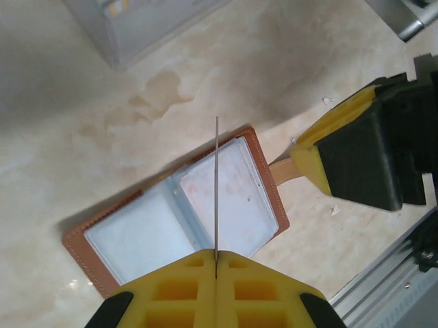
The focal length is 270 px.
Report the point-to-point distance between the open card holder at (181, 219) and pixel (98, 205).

58mm.

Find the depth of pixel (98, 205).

181mm.

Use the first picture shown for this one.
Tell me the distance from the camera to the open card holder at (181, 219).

196mm.

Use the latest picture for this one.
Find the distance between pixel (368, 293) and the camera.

338mm.

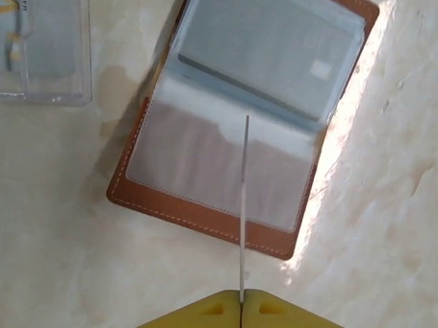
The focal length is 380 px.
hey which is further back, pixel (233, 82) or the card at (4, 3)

Pixel (233, 82).

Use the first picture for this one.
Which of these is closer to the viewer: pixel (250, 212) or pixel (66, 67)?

Pixel (66, 67).

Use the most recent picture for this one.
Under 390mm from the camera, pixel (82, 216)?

Yes.

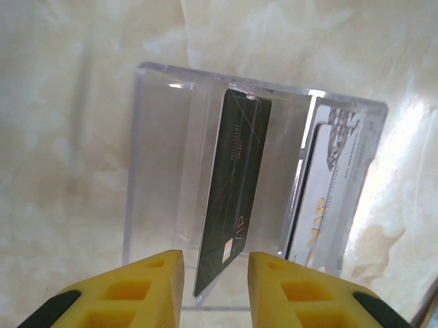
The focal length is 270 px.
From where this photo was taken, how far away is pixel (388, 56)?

148mm.

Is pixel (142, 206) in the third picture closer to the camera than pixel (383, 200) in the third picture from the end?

No.

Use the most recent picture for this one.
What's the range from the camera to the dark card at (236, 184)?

118mm.

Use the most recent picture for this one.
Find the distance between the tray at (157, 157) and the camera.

164mm.

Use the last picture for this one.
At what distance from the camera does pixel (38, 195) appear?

173mm.

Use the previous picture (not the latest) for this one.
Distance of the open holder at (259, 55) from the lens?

202mm.

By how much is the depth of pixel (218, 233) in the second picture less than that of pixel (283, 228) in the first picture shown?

50mm.

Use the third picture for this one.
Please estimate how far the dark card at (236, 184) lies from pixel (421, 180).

126mm.

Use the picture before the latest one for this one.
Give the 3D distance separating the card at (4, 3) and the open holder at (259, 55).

120mm.

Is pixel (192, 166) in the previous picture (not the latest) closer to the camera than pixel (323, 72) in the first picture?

Yes.

